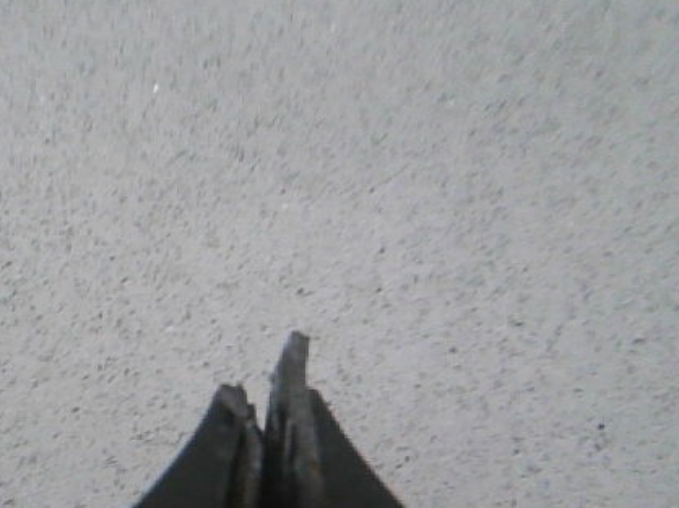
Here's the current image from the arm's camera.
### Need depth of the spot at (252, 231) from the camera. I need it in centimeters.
35.5 centimeters

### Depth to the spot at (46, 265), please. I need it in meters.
0.345 meters

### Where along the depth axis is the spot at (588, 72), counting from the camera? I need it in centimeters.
40.6 centimeters

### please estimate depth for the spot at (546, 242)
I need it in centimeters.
35.2 centimeters

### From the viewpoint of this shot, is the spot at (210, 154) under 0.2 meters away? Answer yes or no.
no

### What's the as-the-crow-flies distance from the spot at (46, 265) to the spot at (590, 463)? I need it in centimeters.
23.7 centimeters

